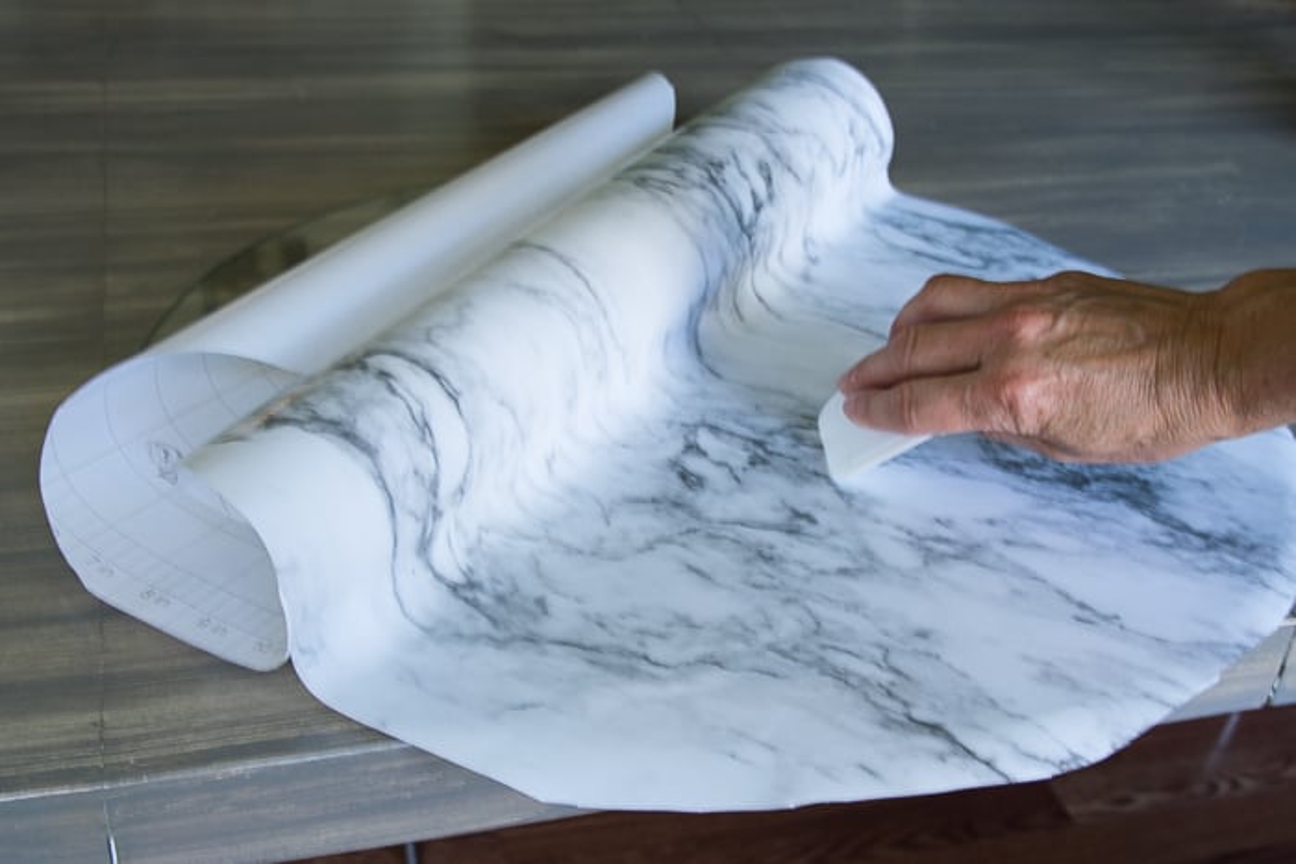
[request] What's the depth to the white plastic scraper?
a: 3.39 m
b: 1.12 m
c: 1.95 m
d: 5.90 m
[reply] b: 1.12 m
